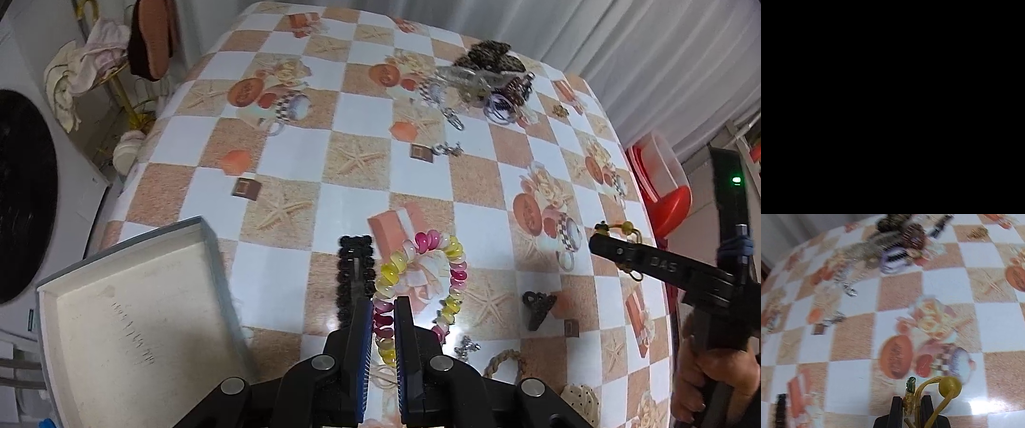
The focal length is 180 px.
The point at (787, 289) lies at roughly 363 millimeters from the camera.
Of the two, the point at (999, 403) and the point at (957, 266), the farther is the point at (957, 266).
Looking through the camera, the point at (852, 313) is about 255 millimeters away.
